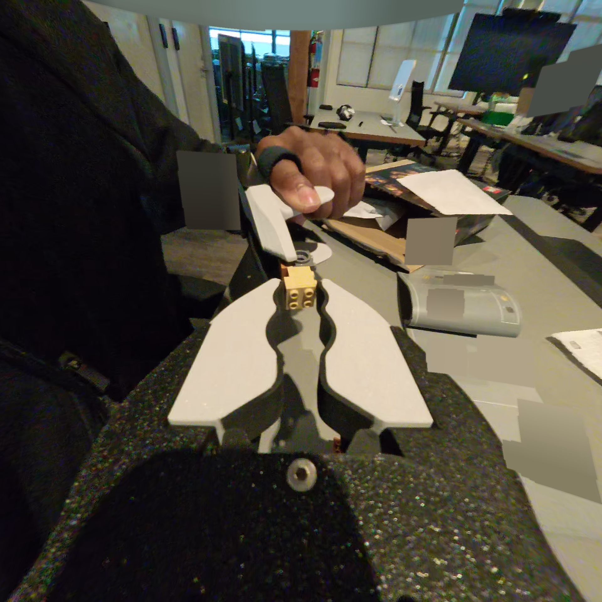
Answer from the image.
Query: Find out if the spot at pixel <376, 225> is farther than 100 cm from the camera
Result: No
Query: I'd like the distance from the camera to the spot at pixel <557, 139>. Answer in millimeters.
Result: 2433 mm or so.
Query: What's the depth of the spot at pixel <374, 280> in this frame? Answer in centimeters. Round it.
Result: I'd estimate 40 cm.
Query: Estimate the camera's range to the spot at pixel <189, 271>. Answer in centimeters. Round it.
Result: Somewhere near 161 cm.
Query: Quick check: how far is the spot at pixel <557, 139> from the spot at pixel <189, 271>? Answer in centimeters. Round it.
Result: 356 cm
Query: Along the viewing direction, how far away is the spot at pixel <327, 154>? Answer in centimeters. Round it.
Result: 20 cm.
